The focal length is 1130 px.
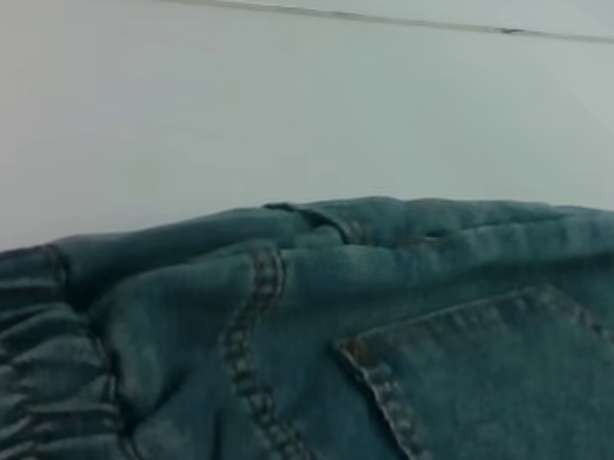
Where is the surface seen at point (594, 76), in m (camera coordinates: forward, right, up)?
(0.565, 0.143, 0.076)

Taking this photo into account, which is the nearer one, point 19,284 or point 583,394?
point 19,284

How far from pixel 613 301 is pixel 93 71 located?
0.670ft

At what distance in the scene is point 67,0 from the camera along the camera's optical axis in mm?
410

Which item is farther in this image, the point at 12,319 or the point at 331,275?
the point at 331,275

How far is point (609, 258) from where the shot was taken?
41.8 centimetres

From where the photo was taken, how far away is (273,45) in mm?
451

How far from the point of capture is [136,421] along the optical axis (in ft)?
0.886

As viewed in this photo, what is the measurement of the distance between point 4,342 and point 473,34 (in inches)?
13.29

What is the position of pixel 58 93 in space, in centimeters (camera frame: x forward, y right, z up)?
(37.0, -8.1, 4.4)

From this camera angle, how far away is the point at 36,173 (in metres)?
0.339

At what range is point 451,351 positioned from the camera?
35.4 cm

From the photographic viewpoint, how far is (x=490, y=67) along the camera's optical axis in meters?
0.523

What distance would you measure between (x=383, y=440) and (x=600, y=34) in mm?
361

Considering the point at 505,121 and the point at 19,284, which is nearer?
the point at 19,284

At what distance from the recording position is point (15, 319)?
267 millimetres

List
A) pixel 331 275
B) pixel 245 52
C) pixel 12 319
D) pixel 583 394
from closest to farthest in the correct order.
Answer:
pixel 12 319, pixel 331 275, pixel 583 394, pixel 245 52

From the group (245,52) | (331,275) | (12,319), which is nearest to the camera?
(12,319)

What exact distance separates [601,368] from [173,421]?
17.1 centimetres

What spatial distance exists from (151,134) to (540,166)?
0.594 ft

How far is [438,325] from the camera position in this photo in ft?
1.177

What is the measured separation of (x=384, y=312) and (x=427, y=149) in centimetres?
11.8

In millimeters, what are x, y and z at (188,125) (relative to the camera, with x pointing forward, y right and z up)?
(388, -41, 36)
